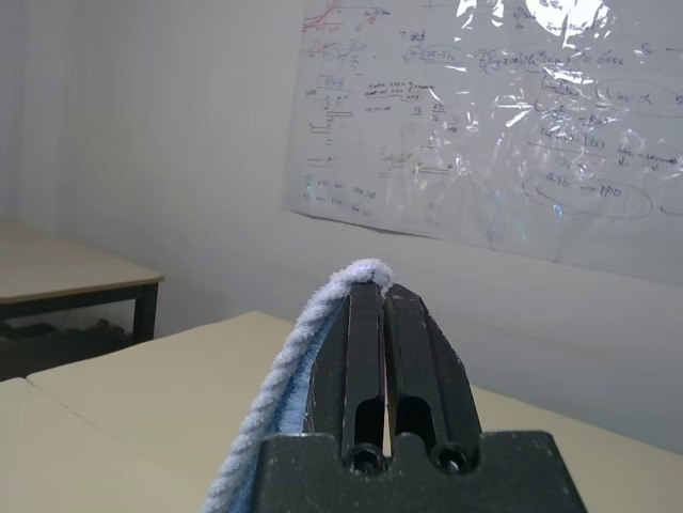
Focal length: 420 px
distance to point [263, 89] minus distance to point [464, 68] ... 21.5 cm.
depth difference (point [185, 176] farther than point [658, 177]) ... 48.6 cm.
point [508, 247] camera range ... 85.6 cm.
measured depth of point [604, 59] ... 75.6 cm.
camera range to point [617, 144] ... 76.1 cm.
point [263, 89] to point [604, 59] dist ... 74.6 cm.
